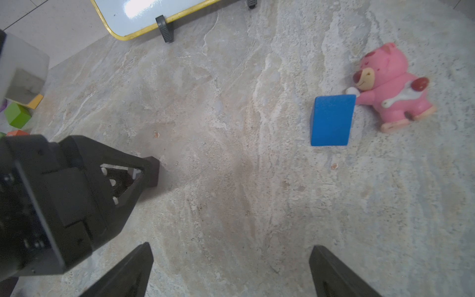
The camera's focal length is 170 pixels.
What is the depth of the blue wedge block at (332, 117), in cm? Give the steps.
Real span: about 4.1 cm
Endpoints: (332, 95), (332, 145)
Apparent span = 145 - 95 = 50 px
Distance = focal length * real span / apparent span = 170 * 4.1 / 50 = 13.9 cm
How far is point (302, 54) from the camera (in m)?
0.199
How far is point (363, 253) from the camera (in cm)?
12.1
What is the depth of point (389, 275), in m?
0.113
